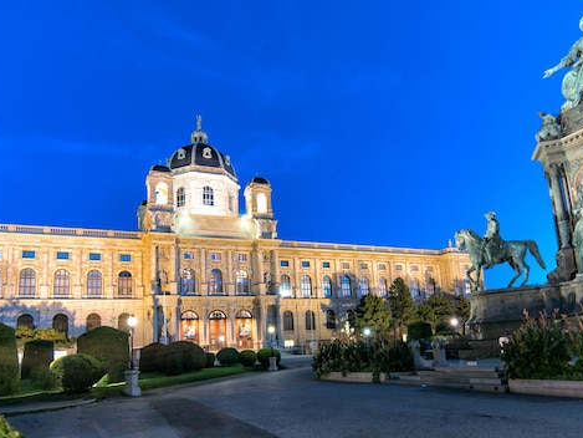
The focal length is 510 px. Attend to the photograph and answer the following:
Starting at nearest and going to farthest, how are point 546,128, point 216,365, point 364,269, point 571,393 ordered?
point 571,393, point 546,128, point 216,365, point 364,269

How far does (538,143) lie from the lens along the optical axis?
21464 mm

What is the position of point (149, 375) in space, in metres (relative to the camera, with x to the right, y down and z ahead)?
(-8.09, 8.90, 28.98)

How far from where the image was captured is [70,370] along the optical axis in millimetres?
18901

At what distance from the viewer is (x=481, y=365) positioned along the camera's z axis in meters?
16.7

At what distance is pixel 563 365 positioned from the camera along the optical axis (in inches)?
490

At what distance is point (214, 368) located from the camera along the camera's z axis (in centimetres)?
3187

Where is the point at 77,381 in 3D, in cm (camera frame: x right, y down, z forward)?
(-807, 612, 1908)

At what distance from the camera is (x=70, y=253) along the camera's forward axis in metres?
56.7

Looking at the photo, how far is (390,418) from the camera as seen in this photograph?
10.4m

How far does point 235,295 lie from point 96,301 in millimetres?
15932

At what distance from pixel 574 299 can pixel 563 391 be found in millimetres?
7727

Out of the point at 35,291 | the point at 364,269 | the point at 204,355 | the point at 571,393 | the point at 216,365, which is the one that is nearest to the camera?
the point at 571,393

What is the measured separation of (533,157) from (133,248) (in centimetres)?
4774

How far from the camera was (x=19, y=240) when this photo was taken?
178 ft

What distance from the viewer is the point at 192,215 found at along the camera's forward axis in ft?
210

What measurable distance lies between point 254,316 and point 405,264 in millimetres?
26489

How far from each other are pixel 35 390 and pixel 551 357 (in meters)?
20.1

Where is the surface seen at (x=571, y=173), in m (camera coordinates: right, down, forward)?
(11.12, -1.80, 20.89)

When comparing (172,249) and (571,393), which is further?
(172,249)

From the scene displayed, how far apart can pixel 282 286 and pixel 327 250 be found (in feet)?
28.0

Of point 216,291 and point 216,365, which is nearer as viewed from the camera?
point 216,365

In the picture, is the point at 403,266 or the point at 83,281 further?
the point at 403,266
